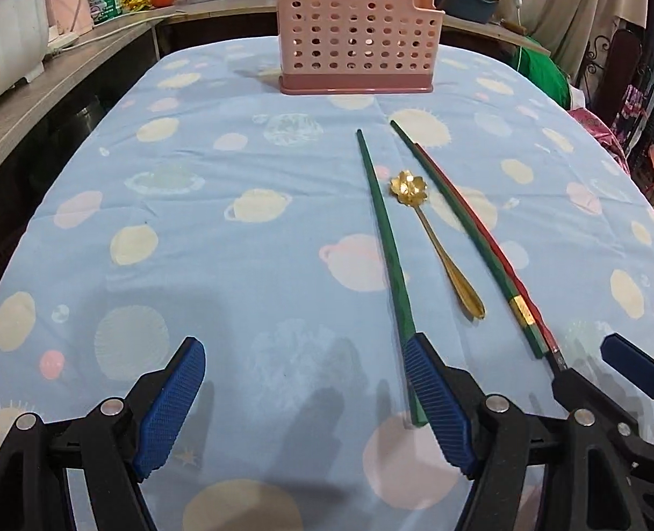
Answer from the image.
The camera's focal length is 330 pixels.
If I'm looking through this camera, how far away is point (530, 231)?
1: 0.21 m
2: 0.59 m
3: 0.36 m
4: 0.13 m

1

Report the depth value at point (428, 24).
1: 0.28 m
2: 0.17 m

1

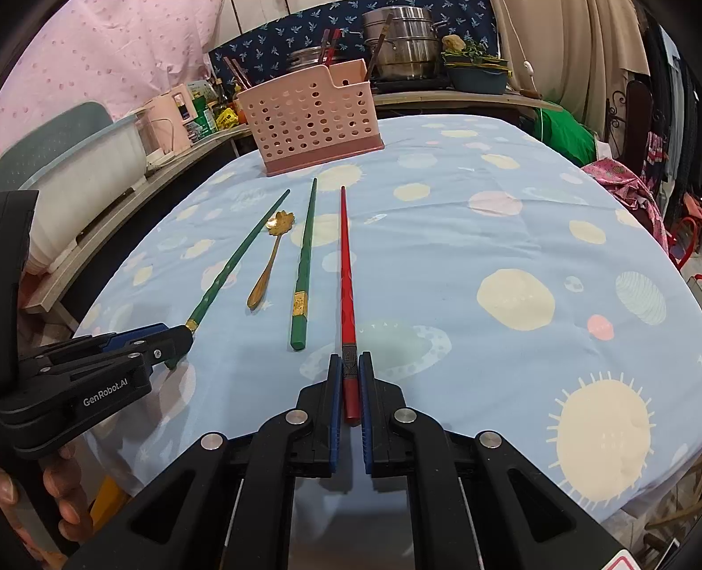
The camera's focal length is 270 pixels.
If I'm looking through this camera, how far away is point (433, 287)?
1: 0.15 m
2: 0.06 m
3: 0.10 m

1

Report the depth value at point (223, 243).
1: 0.18 m
2: 0.52 m
3: 0.26 m
4: 0.37 m

3

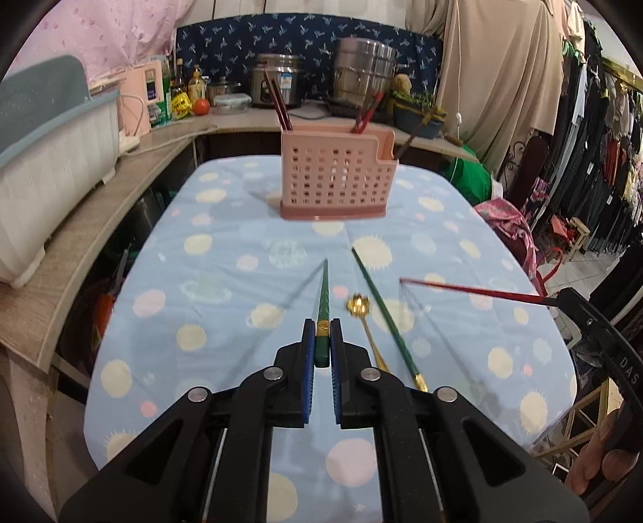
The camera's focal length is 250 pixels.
If I'm looking through this camera, how far away is point (494, 301)?
1: 0.14 m
2: 0.31 m

2

Report the depth value at point (134, 196).
1: 0.58 m
2: 0.32 m

2

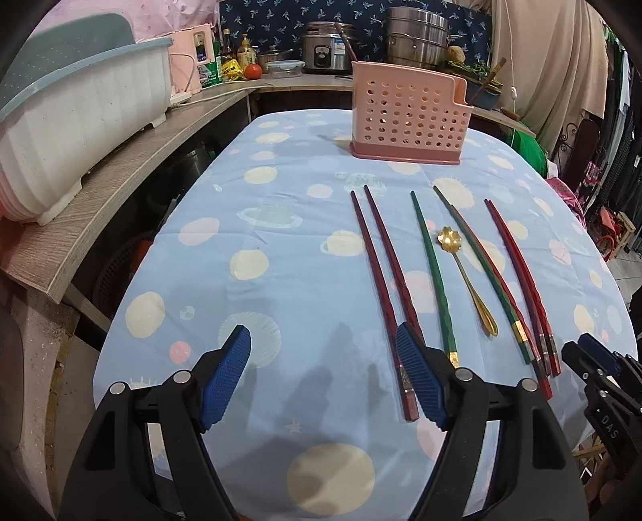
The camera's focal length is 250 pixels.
If I'm looking through this camera, how far away is point (311, 247)?
1: 0.33 m
2: 0.22 m
3: 0.15 m
4: 0.10 m

2

Report the depth value at point (507, 296).
1: 0.04 m
2: 0.18 m
3: 0.09 m

2

